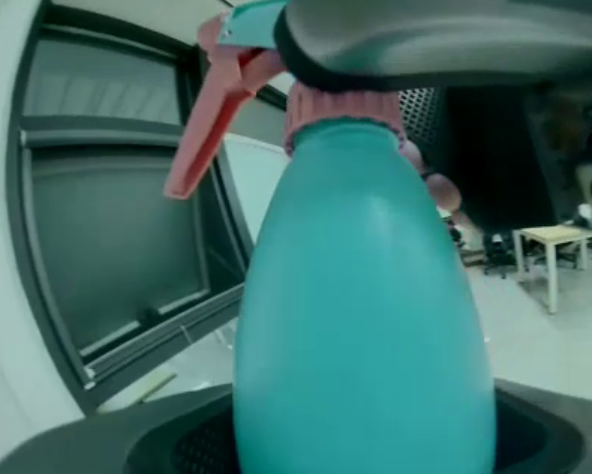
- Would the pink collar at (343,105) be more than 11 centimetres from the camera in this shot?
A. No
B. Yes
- A. No
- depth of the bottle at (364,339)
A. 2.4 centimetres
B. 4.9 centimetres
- B. 4.9 centimetres
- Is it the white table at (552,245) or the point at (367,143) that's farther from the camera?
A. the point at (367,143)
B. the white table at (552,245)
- B. the white table at (552,245)
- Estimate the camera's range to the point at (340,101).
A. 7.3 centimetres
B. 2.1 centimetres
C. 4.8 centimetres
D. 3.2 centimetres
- A. 7.3 centimetres
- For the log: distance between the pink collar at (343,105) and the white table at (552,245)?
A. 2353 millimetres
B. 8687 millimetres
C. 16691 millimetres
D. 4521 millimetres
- A. 2353 millimetres
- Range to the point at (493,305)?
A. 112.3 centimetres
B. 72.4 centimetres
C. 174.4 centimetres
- C. 174.4 centimetres
